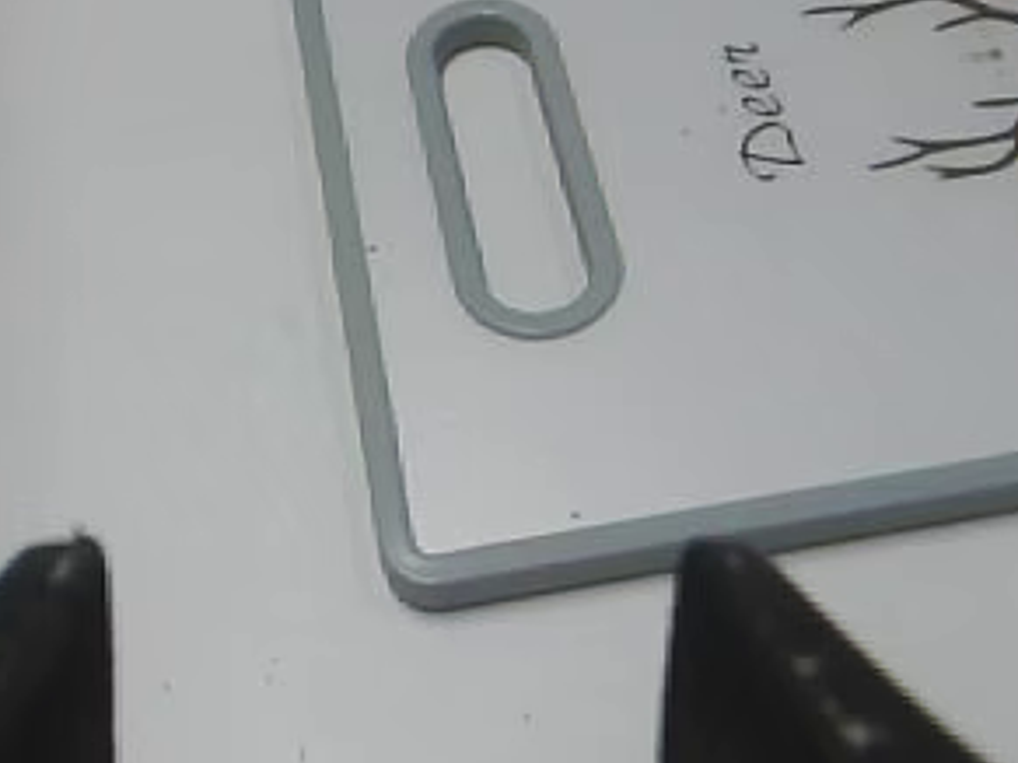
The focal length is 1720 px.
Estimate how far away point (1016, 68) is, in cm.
42.7
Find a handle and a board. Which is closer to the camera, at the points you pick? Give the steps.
Handle: at (488, 22), depth ~ 45.8 cm
Board: at (967, 204), depth ~ 40.2 cm
Comparison: 40.2 < 45.8
Closer to the camera: board
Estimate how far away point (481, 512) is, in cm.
36.5
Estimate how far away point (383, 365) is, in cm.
39.2
